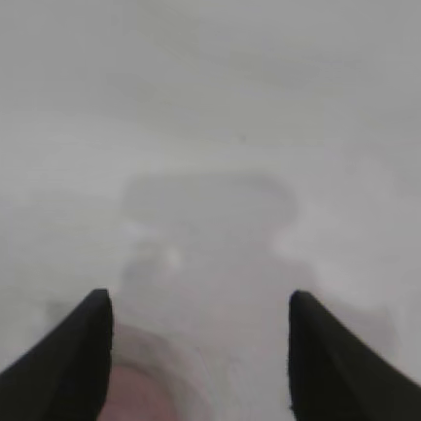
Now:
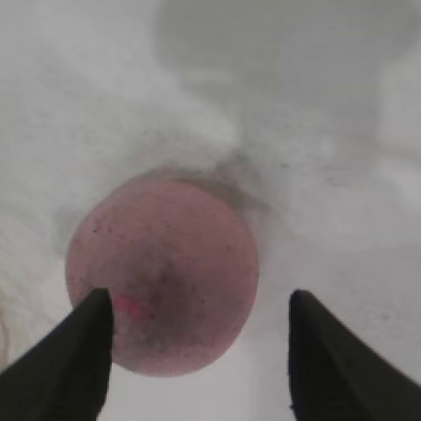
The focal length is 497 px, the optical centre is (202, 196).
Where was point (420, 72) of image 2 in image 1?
[273, 270]
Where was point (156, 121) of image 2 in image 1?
hidden
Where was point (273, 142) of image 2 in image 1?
[185, 321]
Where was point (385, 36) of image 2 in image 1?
[249, 248]
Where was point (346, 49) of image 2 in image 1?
[226, 257]
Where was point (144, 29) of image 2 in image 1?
[92, 248]
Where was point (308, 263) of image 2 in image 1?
[218, 414]
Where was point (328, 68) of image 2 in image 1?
[216, 269]
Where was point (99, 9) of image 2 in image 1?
[61, 236]
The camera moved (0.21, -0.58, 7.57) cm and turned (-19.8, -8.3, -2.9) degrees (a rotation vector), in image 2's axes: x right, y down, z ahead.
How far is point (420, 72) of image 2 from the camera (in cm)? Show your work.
Match in image 1: (273, 270)
Lens distortion: small
Without the rotation = (273, 270) rotated by (19.8, 8.3, 2.9) degrees = (351, 101)
Disparity in x = 351 − 420 = -69 px
Pixels from centre = 351 − 202 = 149 px
Depth = (focal length × move right − pixels from centre × move ahead) ÷ disparity = (497 × 0.21 − 149 × 7.57) ÷ (-69) = (104.37 − 1127.93) ÷ (-69) = -1023.56 ÷ (-69) = 14.8 cm
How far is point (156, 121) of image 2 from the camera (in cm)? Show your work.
Match in image 1: hidden, so can't triangulate
Estimated depth ≈ 17.3 cm
